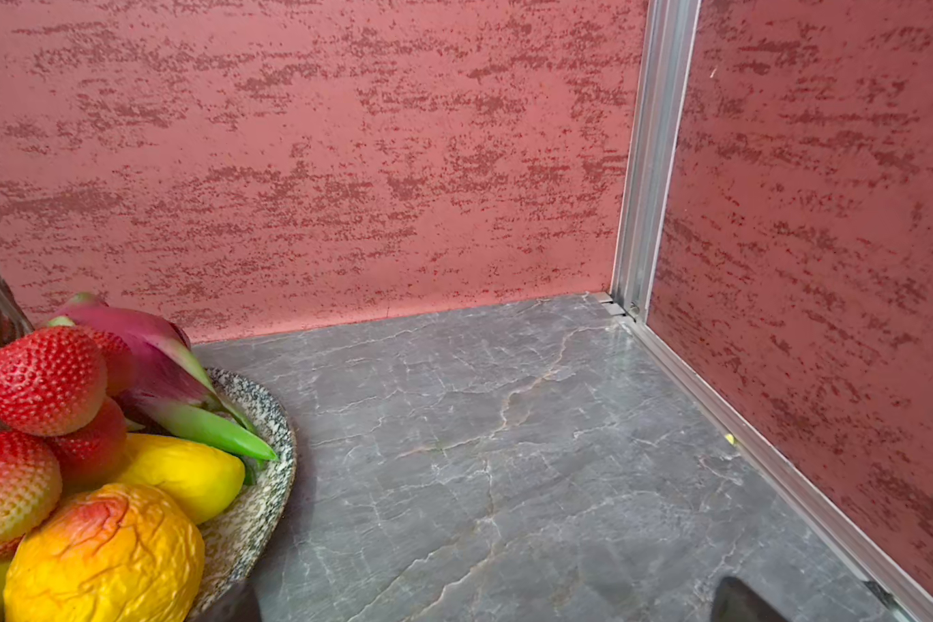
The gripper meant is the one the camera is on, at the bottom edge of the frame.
**Question:** 30 cm forward along the gripper axis — would that still leave it short of the speckled plate at (237, 534)?
**Answer:** no

**Question:** How far left or right of the fingertips is the yellow fruit at (105, 573) in cm?
**Answer:** left: 14.3 cm

**Question:** How far apart sideways are the gripper tips and the speckled plate at (237, 534), and in what direction in cm?
**Answer:** left: 13.1 cm

**Question:** What advance is still needed to bring the fingertips level with the yellow fruit at (105, 573) in cm?
**Answer:** about 5.7 cm

